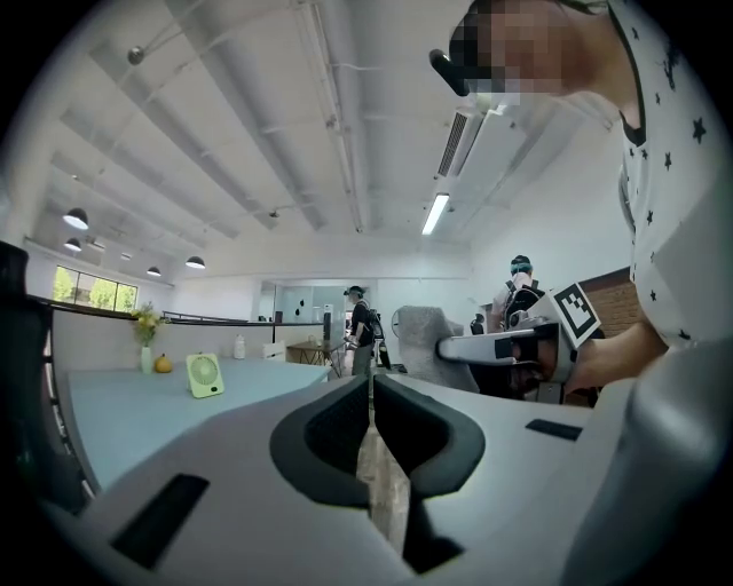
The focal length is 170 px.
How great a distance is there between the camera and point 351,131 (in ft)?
5.664

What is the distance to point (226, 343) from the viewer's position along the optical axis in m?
1.067

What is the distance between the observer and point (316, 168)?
103.79 inches

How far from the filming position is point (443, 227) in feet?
12.376

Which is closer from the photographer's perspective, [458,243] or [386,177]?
[386,177]

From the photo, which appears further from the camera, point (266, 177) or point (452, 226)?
point (452, 226)

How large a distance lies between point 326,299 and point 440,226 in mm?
4108

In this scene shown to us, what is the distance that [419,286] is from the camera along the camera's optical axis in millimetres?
4203

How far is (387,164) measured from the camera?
2.466 metres

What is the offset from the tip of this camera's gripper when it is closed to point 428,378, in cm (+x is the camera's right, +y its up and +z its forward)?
(6.0, -4.3, 6.1)

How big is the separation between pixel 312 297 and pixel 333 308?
83.2cm

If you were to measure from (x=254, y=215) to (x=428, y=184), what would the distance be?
13.913 ft

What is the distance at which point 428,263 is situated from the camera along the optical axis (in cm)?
427.6

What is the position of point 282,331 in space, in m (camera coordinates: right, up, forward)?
(-1.017, -0.488, 1.924)

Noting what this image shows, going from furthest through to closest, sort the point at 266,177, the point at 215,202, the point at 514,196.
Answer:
1. the point at 215,202
2. the point at 266,177
3. the point at 514,196

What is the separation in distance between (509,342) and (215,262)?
22.150 ft

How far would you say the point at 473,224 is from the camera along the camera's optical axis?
137.04 inches

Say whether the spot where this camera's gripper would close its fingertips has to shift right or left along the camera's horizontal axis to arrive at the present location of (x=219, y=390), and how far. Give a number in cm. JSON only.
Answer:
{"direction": "left", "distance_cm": 57.5}

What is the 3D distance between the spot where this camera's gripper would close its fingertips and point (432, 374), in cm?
9.7

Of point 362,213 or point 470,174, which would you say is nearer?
point 470,174

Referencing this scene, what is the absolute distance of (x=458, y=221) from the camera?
347.2 centimetres

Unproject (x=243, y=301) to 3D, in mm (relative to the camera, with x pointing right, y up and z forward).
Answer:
(-3638, -316, 4442)

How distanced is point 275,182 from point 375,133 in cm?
220.4

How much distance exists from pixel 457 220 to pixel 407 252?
4.845 ft

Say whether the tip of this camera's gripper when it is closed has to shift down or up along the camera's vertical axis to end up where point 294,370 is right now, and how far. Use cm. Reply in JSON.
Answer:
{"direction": "down", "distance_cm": 46.5}

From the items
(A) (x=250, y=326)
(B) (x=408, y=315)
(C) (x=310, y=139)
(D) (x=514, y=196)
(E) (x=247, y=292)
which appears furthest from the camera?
(E) (x=247, y=292)

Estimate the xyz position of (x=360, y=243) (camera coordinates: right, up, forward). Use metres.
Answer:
(-0.180, 1.299, 4.569)
